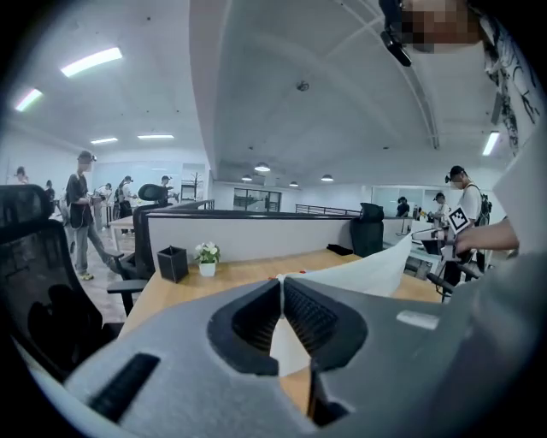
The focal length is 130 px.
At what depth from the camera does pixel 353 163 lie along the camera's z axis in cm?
495.0

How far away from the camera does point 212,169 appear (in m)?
4.419

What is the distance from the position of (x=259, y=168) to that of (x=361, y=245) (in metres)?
3.970

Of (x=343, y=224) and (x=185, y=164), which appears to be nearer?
(x=343, y=224)

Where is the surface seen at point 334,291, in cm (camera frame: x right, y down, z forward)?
(3.9, 5.2, 7.9)

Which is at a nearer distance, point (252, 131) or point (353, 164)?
point (252, 131)

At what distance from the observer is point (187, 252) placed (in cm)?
56.0

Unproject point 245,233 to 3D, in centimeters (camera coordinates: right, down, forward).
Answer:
(-17.5, 9.1, 68.4)

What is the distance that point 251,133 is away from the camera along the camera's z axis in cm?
392.3

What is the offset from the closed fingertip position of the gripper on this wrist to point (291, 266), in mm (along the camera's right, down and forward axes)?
(68, 220, 564)

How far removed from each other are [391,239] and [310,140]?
4.185 m

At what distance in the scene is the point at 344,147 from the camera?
4262 millimetres

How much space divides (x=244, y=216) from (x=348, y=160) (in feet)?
19.719

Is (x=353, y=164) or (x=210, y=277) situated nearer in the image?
(x=210, y=277)

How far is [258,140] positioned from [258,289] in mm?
5180

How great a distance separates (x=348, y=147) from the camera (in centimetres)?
421.8

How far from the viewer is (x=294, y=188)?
24.018 ft

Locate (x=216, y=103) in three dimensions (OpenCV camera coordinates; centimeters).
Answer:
(-76.9, -142.2, 121.9)

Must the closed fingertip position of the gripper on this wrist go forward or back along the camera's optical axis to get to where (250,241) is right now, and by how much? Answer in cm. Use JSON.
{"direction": "forward", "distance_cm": 59.3}

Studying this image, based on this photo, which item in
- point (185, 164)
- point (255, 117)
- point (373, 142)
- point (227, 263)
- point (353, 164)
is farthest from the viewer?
point (353, 164)

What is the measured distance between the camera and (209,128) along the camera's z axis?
65.46 inches

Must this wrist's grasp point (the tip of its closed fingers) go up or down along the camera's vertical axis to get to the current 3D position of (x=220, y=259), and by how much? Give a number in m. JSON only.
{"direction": "down", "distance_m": 0.179}

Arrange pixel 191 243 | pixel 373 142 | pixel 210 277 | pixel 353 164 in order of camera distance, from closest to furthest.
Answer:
1. pixel 210 277
2. pixel 191 243
3. pixel 373 142
4. pixel 353 164

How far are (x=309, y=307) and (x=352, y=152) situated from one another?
19.744ft

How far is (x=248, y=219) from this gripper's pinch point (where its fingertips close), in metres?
0.596

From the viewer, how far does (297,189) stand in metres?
7.364

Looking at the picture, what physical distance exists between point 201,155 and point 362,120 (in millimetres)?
5388
